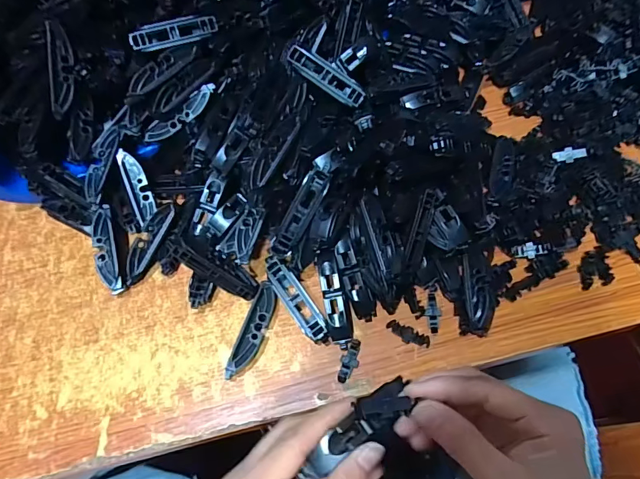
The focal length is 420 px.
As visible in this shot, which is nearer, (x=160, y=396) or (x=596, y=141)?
(x=160, y=396)

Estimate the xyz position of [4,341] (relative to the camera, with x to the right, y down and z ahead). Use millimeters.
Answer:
(-262, 84, 345)

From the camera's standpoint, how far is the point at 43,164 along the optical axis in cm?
37.4

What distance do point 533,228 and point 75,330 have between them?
398 mm

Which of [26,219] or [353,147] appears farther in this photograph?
[26,219]

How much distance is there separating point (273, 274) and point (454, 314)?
154mm

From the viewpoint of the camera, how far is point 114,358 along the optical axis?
0.335 metres

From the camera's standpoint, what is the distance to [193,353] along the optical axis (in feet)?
1.102

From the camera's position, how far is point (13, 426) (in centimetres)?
31.4

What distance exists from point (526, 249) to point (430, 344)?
0.120 meters

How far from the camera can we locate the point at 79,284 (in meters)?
0.367

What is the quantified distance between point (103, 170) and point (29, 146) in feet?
0.207

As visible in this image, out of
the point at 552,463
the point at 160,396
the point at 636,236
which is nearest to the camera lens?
the point at 552,463

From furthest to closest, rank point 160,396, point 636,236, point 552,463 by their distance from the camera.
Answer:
point 636,236
point 160,396
point 552,463

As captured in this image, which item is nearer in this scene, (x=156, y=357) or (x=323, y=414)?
(x=323, y=414)

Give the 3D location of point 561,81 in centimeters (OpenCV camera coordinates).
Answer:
(24.7, -16.2, 42.5)

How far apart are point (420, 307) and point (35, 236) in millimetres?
359

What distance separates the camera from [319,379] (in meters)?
0.325

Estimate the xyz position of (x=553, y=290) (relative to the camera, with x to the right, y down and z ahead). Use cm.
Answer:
(19.7, 4.3, 35.1)

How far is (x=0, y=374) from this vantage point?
333 millimetres

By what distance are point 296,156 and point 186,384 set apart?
202mm

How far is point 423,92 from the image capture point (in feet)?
1.282

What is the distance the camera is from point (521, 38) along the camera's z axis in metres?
0.442
